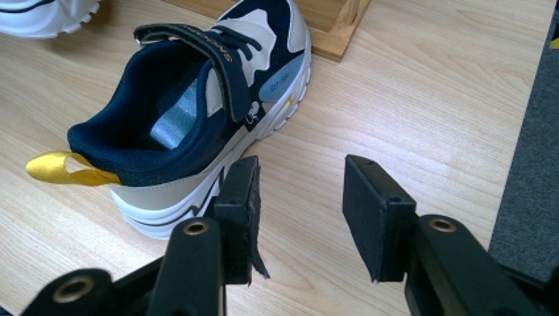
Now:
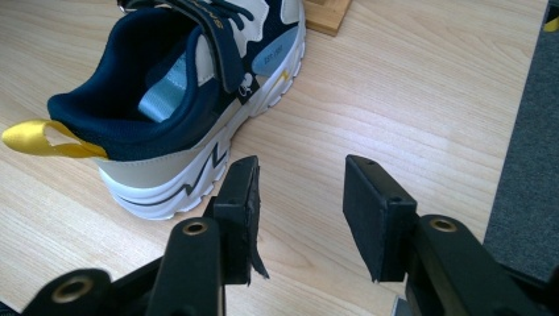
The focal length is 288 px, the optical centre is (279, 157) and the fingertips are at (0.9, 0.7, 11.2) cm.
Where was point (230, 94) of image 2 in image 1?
[237, 122]
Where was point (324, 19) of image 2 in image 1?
[330, 45]
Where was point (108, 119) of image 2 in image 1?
[122, 149]
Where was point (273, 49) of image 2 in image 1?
[280, 77]
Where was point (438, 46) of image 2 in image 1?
[440, 73]
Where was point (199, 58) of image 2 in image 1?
[209, 89]
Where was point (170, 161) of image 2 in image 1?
[179, 185]
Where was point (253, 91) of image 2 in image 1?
[260, 118]
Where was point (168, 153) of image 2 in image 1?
[177, 178]
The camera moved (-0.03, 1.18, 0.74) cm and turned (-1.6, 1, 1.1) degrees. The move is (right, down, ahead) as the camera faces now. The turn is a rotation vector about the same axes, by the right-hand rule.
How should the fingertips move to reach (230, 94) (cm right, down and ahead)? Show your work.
In image 1: (237, 122)
Lens distortion: small
Corrected for the turn = (237, 122) rotated by (1.6, -1, -1.1) degrees = (231, 115)
Parallax in y = 115 − 94 = 21 px
Pixels from centre = 115 − 157 = -42 px
Depth = (focal length × move down − pixels from centre × move ahead) ÷ parallax = (288 × 1.18 − (-42) × 0.74) ÷ 21 = (339.84 − (-31.08)) ÷ 21 = 370.92 ÷ 21 = 17.7 cm
Right of the camera = (x − centre x) × depth ÷ focal length = (230 − 279) × 17.7 ÷ 288 = -3.0 cm
Down from the camera = (y − centre y) × depth ÷ focal length = (94 − 157) × 17.7 ÷ 288 = -3.9 cm
From the fingertips = (right, down, depth) − fingertips = (-3.0, -3.9, 17.7) − (0.9, 0.7, 11.2) = (-3.9, -4.6, 6.5) cm
Between the fingers? no
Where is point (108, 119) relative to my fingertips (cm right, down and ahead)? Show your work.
In image 1: (122, 149)
Lens distortion: small
Corrected for the turn = (122, 149) rotated by (1.6, -1, -1.1) degrees = (115, 144)
Parallax in y = 144 − 119 = 25 px
Pixels from centre = 144 − 157 = -13 px
Depth = (focal length × move down − pixels from centre × move ahead) ÷ parallax = (288 × 1.18 − (-13) × 0.74) ÷ 25 = (339.84 − (-9.62)) ÷ 25 = 349.46 ÷ 25 = 14.0 cm
Right of the camera = (x − centre x) × depth ÷ focal length = (108 − 279) × 14.0 ÷ 288 = -8.3 cm
Down from the camera = (y − centre y) × depth ÷ focal length = (119 − 157) × 14.0 ÷ 288 = -1.8 cm
From the fingertips = (right, down, depth) − fingertips = (-8.3, -1.8, 14.0) − (0.9, 0.7, 11.2) = (-9.2, -2.5, 2.8) cm
Between the fingers? no
